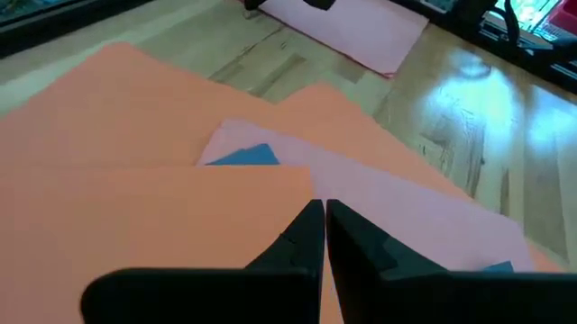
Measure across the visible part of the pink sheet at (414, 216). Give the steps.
Actual span ≈ 31.0 cm
Edges: (214, 133), (533, 266)
Span in the image = √((533 − 214)² + (266 − 133)²) = 346 px
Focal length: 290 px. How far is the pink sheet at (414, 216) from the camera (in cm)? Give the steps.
Distance from the camera = focal length × actual span / span in the image = 290 × 31.0 / 346 = 26.0 cm
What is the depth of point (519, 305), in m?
0.034
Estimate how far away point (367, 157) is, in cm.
29.1
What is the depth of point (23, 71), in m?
0.258
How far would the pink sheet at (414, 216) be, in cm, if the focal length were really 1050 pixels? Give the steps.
Distance from the camera = focal length × actual span / span in the image = 1050 × 31.0 / 346 = 94.1 cm
